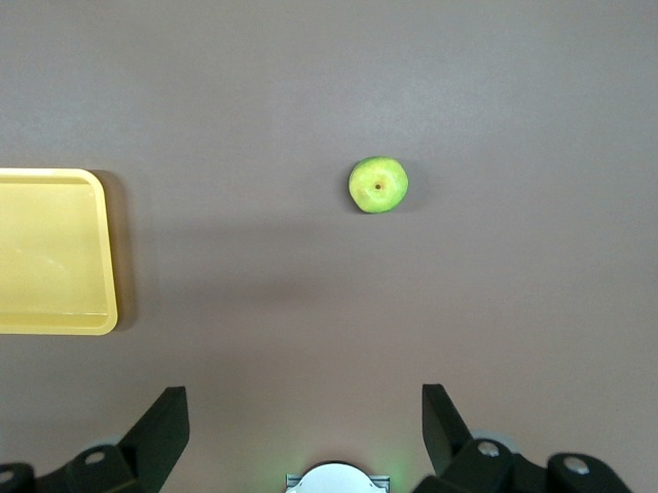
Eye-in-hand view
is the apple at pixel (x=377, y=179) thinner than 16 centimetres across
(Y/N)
Y
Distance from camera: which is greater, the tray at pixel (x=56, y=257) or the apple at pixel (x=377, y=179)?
The tray
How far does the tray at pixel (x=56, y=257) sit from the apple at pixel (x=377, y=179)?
52.6 centimetres
